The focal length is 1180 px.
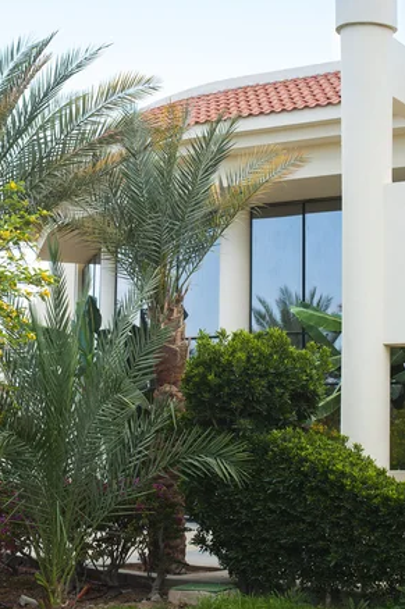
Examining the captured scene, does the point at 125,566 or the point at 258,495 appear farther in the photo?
the point at 125,566

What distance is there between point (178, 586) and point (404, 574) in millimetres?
2730

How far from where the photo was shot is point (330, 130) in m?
19.3

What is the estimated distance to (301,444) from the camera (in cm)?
1182

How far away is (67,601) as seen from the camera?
11.9m

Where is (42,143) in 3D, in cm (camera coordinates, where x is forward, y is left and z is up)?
(1403, 191, 192)

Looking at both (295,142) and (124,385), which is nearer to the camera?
(124,385)

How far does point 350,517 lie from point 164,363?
349 cm

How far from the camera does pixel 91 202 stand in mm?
14459

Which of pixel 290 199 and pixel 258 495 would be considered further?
pixel 290 199

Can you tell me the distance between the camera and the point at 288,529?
1165cm

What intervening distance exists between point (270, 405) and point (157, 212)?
286 centimetres

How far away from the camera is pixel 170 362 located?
1396 cm

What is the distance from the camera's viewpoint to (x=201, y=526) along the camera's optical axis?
12.5 m

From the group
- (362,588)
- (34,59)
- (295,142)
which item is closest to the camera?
(362,588)

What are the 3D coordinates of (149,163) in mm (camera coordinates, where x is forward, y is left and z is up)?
(14190, 638, 1704)

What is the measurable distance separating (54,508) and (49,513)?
0.29 ft

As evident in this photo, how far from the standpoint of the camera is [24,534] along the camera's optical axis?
12144 mm

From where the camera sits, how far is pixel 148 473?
40.5ft

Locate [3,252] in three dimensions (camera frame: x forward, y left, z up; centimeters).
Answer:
(1075, 182, 48)

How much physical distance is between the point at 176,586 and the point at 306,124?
29.9ft

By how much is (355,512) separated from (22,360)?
3.56m

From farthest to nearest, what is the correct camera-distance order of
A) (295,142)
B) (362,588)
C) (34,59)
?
(295,142), (34,59), (362,588)
